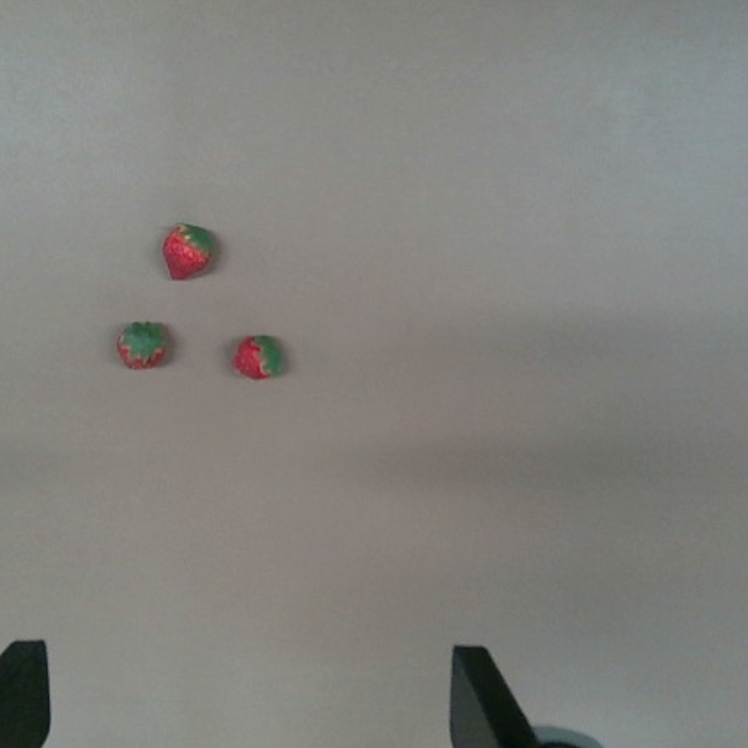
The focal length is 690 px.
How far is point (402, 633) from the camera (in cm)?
57.1
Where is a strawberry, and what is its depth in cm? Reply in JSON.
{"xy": [188, 248], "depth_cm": 44.4}
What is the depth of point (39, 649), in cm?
15.9
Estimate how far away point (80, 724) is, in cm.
59.2
